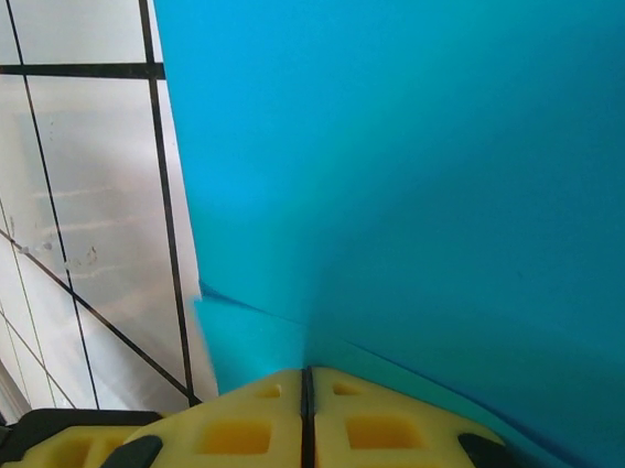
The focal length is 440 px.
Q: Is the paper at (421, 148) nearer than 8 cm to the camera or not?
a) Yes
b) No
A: a) Yes
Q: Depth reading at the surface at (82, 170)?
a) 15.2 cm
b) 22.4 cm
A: a) 15.2 cm
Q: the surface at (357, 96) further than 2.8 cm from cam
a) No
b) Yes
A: b) Yes
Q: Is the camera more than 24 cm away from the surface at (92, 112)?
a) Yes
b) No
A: b) No
